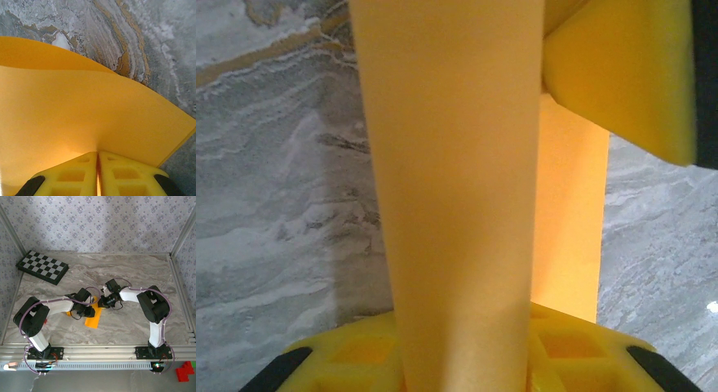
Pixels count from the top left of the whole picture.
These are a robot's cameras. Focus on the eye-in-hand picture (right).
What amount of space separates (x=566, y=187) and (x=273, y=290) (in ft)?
0.262

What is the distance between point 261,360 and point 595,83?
9.5 cm

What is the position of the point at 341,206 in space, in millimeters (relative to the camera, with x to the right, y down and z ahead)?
(-27, 2, 72)

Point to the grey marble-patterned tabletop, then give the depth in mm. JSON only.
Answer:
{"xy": [278, 204], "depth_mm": 66}

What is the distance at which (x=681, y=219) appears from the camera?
12.4 cm

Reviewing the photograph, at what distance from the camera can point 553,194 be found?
0.304 feet

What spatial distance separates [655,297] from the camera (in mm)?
131

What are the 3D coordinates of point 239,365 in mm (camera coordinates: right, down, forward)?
(-50, 38, 72)

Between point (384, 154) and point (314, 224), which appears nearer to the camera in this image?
point (384, 154)

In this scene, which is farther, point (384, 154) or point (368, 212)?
point (368, 212)

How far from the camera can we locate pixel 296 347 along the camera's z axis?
0.214 feet

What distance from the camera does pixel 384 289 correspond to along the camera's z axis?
0.081m

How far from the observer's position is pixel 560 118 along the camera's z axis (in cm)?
8.6

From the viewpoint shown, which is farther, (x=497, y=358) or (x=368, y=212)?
(x=368, y=212)

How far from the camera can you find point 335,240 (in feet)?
0.239

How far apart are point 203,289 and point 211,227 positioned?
0.014 metres

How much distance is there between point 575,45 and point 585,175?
0.042 meters

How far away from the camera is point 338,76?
65 millimetres
